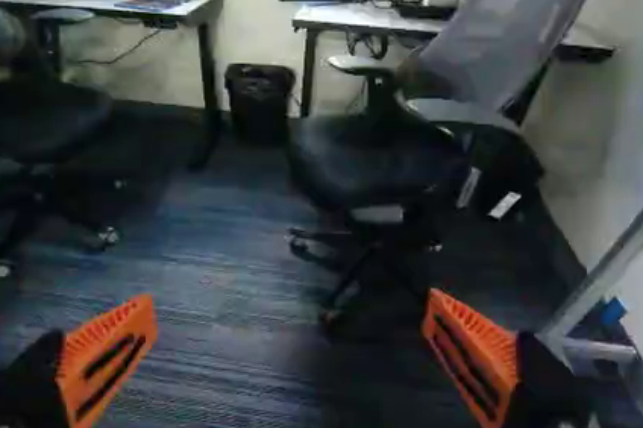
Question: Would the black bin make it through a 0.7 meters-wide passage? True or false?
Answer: True

